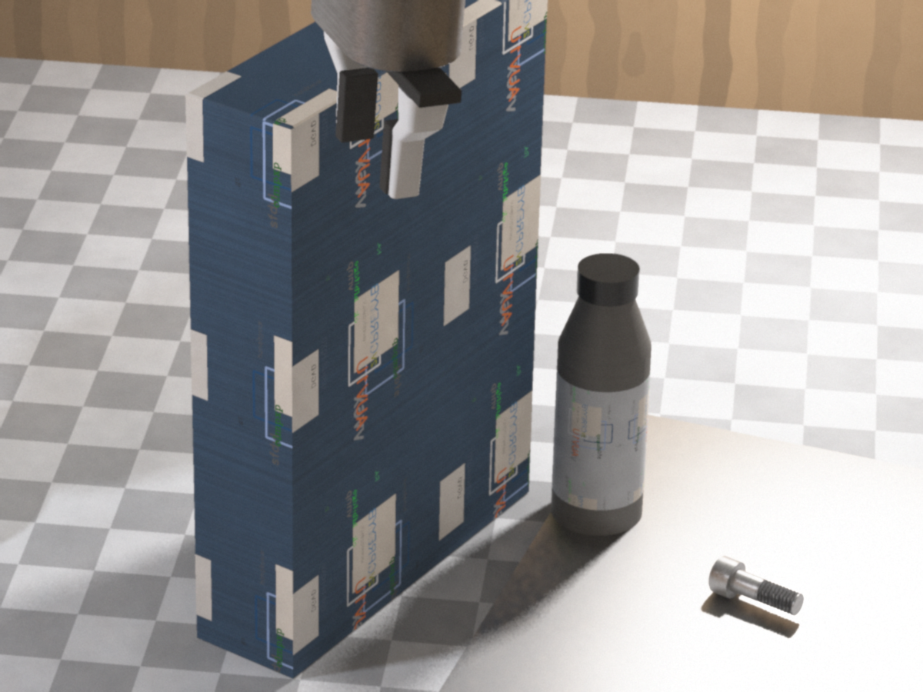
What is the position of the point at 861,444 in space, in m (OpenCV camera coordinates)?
(0.207, 0.051, 1.755)

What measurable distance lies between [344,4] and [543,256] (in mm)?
644

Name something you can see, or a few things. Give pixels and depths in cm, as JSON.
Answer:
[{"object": "bolt", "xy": [751, 586], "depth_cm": 161.3}, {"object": "bottle", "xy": [601, 401], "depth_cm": 163.3}]

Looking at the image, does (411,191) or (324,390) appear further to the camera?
(324,390)

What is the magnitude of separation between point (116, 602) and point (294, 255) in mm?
246

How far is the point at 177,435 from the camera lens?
1.747 metres

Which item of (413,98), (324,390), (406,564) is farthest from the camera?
(406,564)

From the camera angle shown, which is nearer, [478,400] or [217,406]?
[217,406]

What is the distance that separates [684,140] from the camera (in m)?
2.056

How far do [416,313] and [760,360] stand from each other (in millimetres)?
326

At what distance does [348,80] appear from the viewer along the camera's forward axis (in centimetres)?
134.8

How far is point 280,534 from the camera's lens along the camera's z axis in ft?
5.012

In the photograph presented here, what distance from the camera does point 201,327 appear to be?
1502mm

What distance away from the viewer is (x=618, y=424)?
164.1 centimetres

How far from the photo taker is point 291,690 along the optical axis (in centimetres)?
155.6

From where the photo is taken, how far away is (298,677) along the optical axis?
1.566 m

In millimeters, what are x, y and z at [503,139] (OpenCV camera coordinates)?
(20, -96, 1576)

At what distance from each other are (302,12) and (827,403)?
19.11 inches
